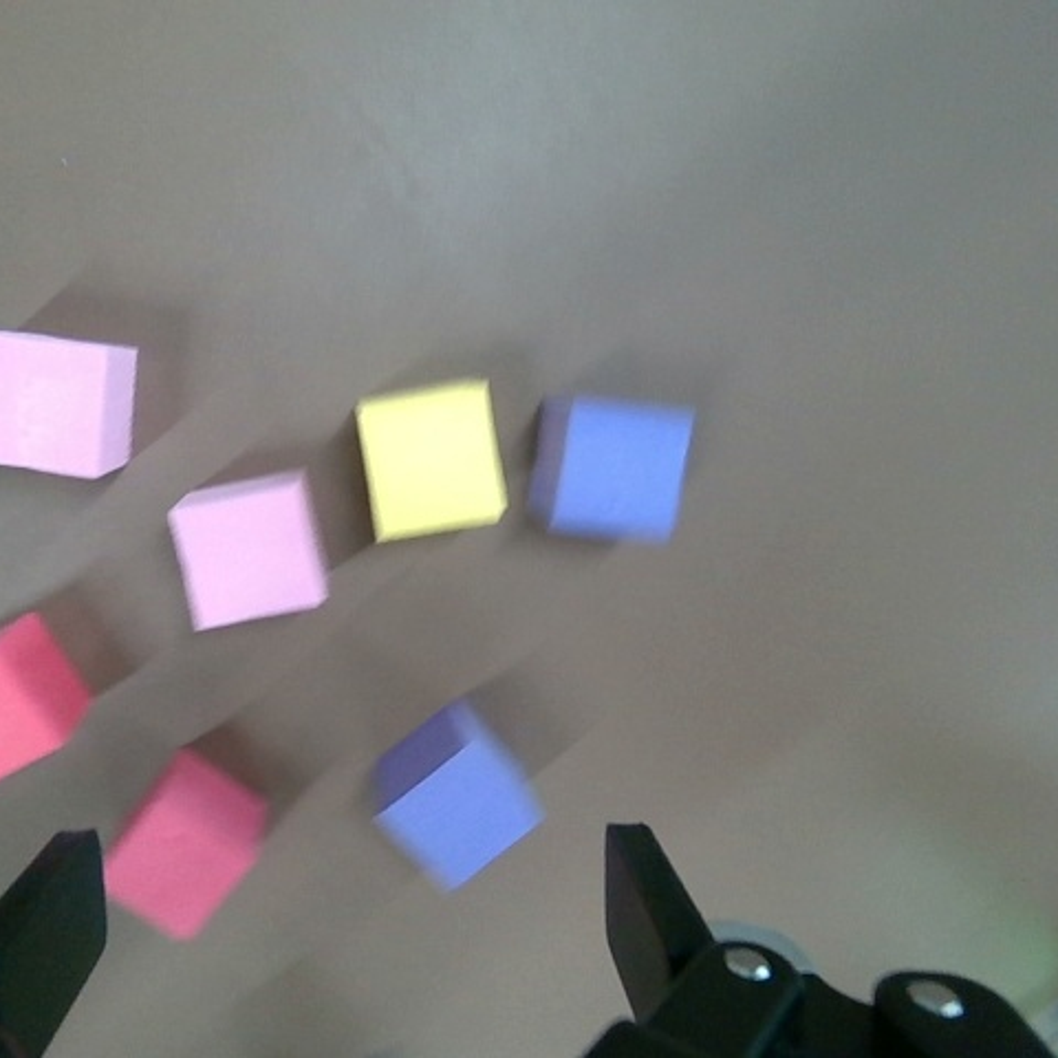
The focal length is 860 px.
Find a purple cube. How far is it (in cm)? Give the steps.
Position in the image: (457, 803)
Endpoints: (404, 738), (497, 856)
Span in the image = sqrt((497 - 404)**2 + (856 - 738)**2) = 150 px
Real span ~ 8.0 cm
Distance from the camera = focal length * real span / span in the image = 860 * 8.0 / 150 = 45.9 cm
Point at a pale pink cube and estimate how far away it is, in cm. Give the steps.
Position in the image: (245, 534)
Endpoints: (182, 563), (318, 536)
Span in the image = sqrt((318 - 182)**2 + (563 - 536)**2) = 139 px
Real span ~ 6.5 cm
Distance from the camera = focal length * real span / span in the image = 860 * 6.5 / 139 = 40.2 cm
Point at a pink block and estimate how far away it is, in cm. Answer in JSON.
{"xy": [5, 699], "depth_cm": 40.6}
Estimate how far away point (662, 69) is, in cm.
43.1
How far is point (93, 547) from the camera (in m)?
0.457
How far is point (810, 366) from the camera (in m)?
0.469
